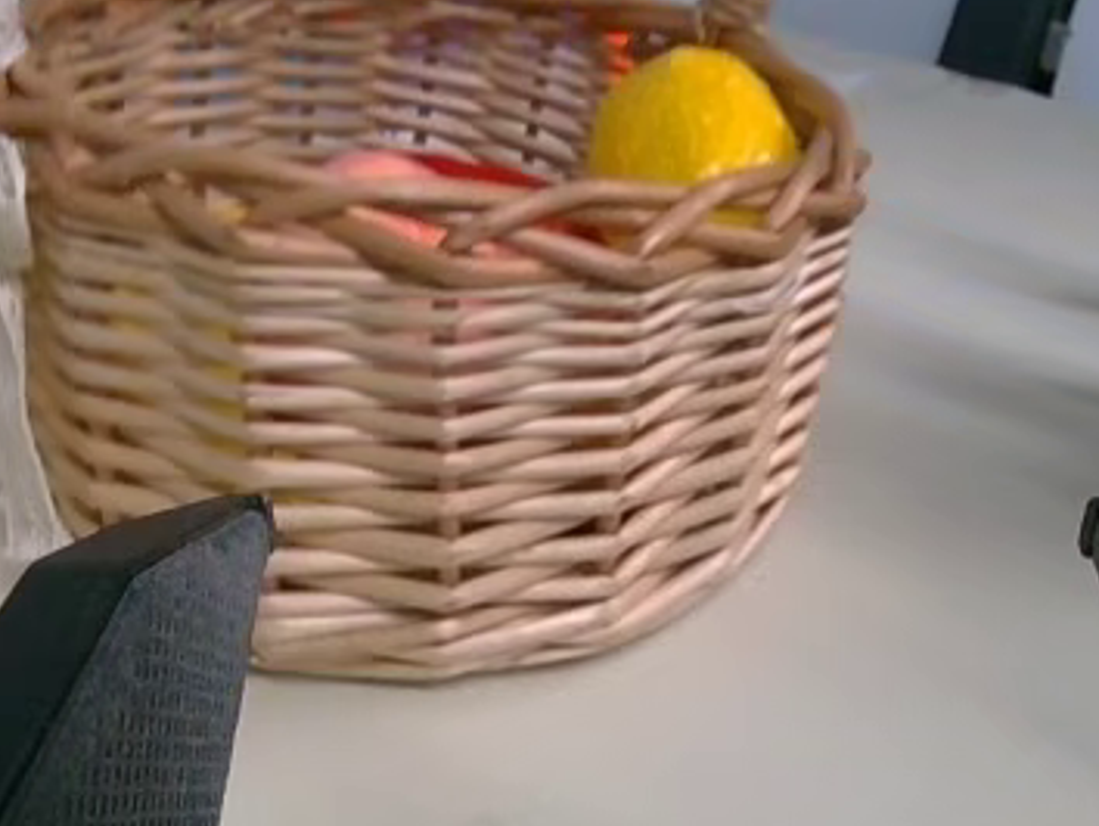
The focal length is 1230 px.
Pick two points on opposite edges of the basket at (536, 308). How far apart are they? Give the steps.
True span ≈ 16.1 cm
Opposite edges: (26, 308), (839, 308)
Span in pixels = 839 - 26 = 813 px
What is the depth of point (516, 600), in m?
0.24
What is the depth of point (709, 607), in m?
0.27
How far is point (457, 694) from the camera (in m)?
0.24
